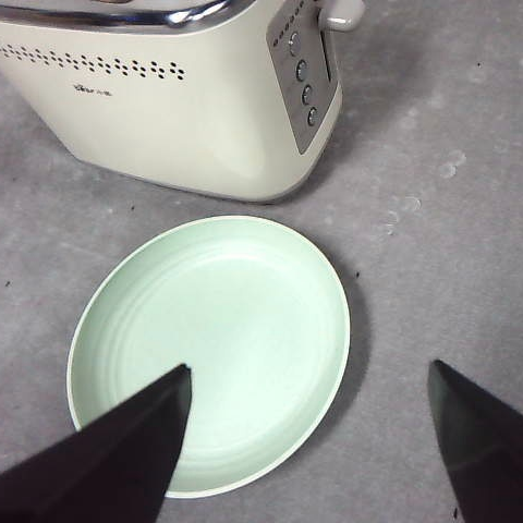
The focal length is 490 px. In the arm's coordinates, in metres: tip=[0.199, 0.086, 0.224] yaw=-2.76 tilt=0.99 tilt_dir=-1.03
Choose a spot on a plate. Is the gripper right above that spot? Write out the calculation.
Plate: at (231, 296)
Spot straight below the gripper: (388, 504)
Offset right in the picture ~ -0.106 m
Offset up in the picture ~ 0.143 m
Picture right, in the arm's axes = (cos(yaw), sin(yaw)) = (cos(-2.76), sin(-2.76)) = (-0.928, -0.372)
Picture up, in the arm's axes = (-sin(yaw), cos(yaw)) = (0.372, -0.928)
Move = offset right * picture right + offset up * picture up = -0.106 * (-0.928, -0.372) + 0.143 * (0.372, -0.928) = (0.152, -0.093) m
Target = tip + move = (0.199, 0.086) + (0.152, -0.093) = (0.351, -0.007) m
Length of the move = sqrt(0.152**2 + (-0.093)**2) = 0.178 m
Lined up (within 0.02 m)? 0.178 >= 0.02, so no
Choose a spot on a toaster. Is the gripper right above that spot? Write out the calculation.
Toaster: at (211, 97)
Spot straight below the gripper: (388, 504)
Offset right in the picture ~ -0.079 m
Offset up in the picture ~ 0.212 m
Picture right, in the arm's axes = (cos(yaw), sin(yaw)) = (cos(-2.76), sin(-2.76)) = (-0.928, -0.372)
Picture up, in the arm's axes = (-sin(yaw), cos(yaw)) = (0.372, -0.928)
Move = offset right * picture right + offset up * picture up = -0.079 * (-0.928, -0.372) + 0.212 * (0.372, -0.928) = (0.152, -0.167) m
Target = tip + move = (0.199, 0.086) + (0.152, -0.167) = (0.351, -0.081) m
Length of the move = sqrt(0.152**2 + (-0.167)**2) = 0.226 m
Lined up (within 0.02 m)? 0.226 >= 0.02, so no
